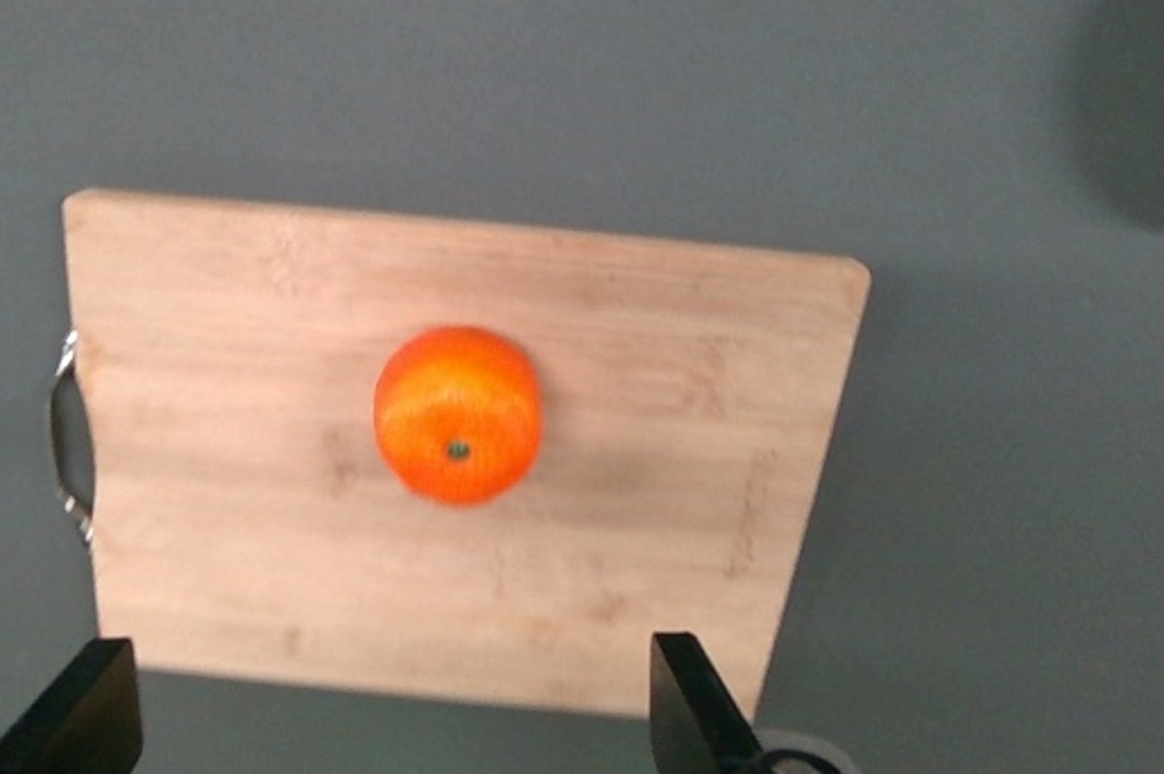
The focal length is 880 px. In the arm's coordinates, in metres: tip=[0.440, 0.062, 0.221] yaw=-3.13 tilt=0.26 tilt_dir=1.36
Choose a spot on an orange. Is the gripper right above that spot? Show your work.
Orange: at (458, 394)
Spot straight below the gripper: (450, 373)
Error right in the image: about 0.004 m
Error up in the image: about -0.006 m
Image right, in the arm's axes = (cos(yaw), sin(yaw)) = (cos(-3.13), sin(-3.13)) = (-1.000, -0.012)
Image up, in the arm's axes = (-sin(yaw), cos(yaw)) = (0.012, -1.000)
Move = error right * image right + error up * image up = 0.004 * (-1.000, -0.012) + (-0.006) * (0.012, -1.000) = (-0.004, 0.006) m
Target = tip + move = (0.440, 0.062) + (-0.004, 0.006) = (0.436, 0.068) m
Length of the move = sqrt((-0.004)^2 + 0.006^2) = 0.007 m
Lined up (within 0.02 m)? 0.007 < 0.02, so yes
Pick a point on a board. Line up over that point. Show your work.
Board: at (261, 548)
Spot straight below the gripper: (450, 373)
Error right in the image: about -0.094 m
Error up in the image: about -0.107 m
Image right, in the arm's axes = (cos(yaw), sin(yaw)) = (cos(-3.13), sin(-3.13)) = (-1.000, -0.012)
Image up, in the arm's axes = (-sin(yaw), cos(yaw)) = (0.012, -1.000)
Move = error right * image right + error up * image up = -0.094 * (-1.000, -0.012) + (-0.107) * (0.012, -1.000) = (0.093, 0.108) m
Target = tip + move = (0.440, 0.062) + (0.093, 0.108) = (0.533, 0.170) m
Length of the move = sqrt(0.093^2 + 0.108^2) = 0.143 m
Already lined up (within 0.02 m)? 0.143 >= 0.02, so no
